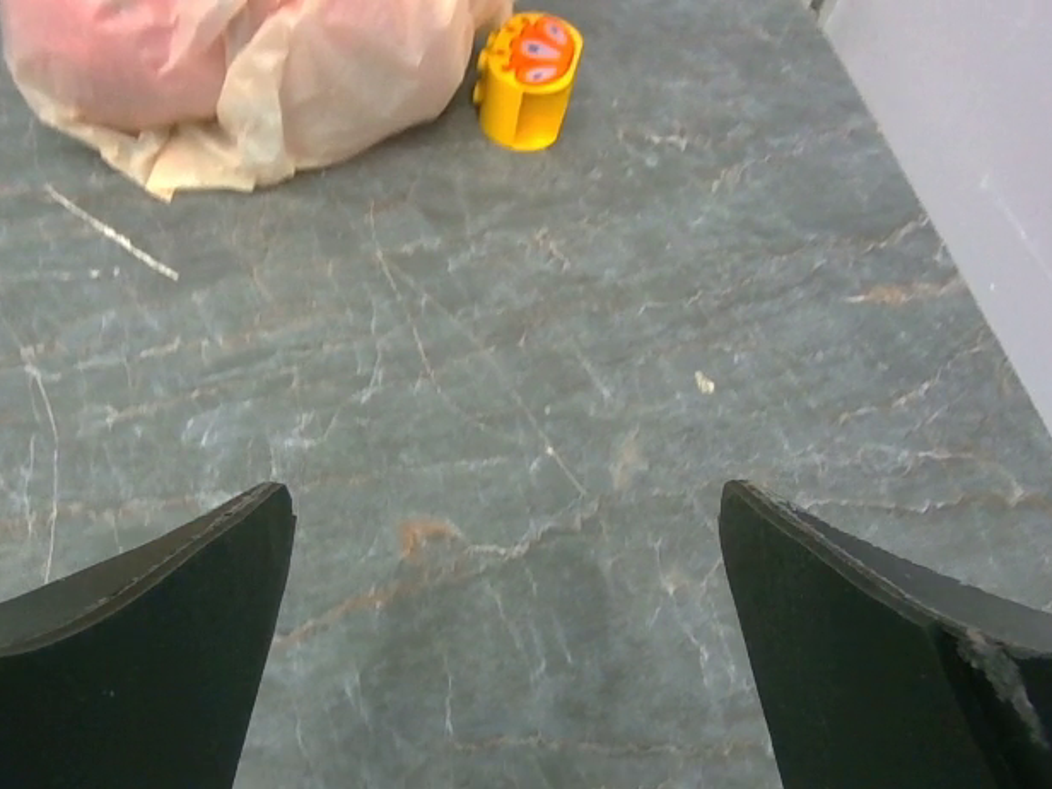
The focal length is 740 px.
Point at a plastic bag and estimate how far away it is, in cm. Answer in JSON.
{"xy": [221, 93], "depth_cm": 26.9}
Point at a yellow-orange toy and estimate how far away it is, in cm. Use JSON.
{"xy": [528, 58], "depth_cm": 32.5}
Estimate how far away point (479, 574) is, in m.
0.226
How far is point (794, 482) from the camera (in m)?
0.265
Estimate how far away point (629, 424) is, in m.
0.266
